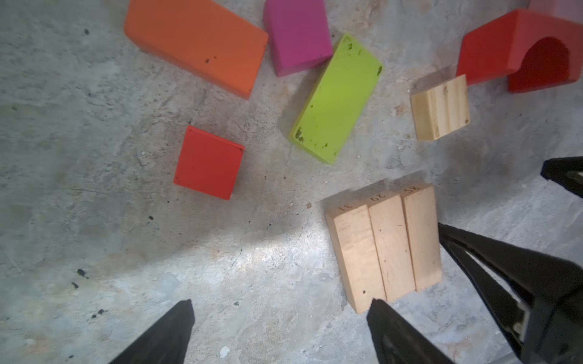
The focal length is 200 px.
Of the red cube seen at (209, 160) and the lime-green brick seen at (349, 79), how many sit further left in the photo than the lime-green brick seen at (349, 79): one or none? One
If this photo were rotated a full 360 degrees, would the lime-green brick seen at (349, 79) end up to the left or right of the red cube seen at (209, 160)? Right
